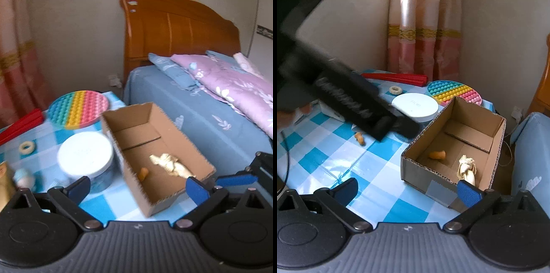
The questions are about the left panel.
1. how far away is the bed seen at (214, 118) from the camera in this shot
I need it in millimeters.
683 millimeters
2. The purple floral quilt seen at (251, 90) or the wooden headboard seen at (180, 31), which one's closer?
the purple floral quilt
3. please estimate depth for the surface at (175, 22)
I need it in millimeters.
1013 millimeters
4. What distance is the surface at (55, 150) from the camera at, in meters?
0.345 meters
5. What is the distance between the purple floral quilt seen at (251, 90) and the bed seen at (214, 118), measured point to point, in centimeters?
33.4 centimeters
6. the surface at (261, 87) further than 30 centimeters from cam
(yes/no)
yes
